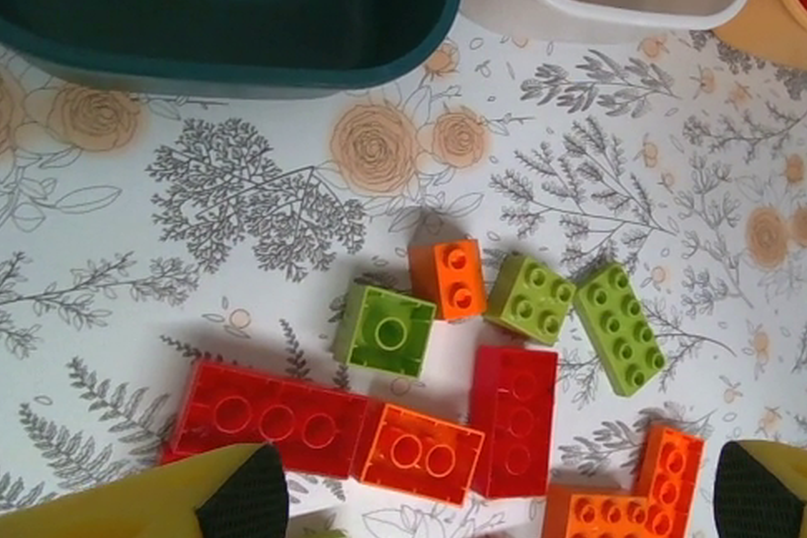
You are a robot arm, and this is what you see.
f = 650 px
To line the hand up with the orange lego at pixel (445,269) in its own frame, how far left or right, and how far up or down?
left 1.9 centimetres; down 5.5 centimetres
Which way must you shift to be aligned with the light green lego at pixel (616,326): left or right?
right
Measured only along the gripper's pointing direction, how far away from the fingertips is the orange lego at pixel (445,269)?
16.2 centimetres
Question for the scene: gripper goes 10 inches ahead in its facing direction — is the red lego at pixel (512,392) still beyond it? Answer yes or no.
no
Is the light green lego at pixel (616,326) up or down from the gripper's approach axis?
down
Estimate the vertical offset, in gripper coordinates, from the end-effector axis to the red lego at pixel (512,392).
down 11.2 centimetres
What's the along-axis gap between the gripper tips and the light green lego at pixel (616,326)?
20.5 centimetres
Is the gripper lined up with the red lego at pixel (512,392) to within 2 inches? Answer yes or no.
no
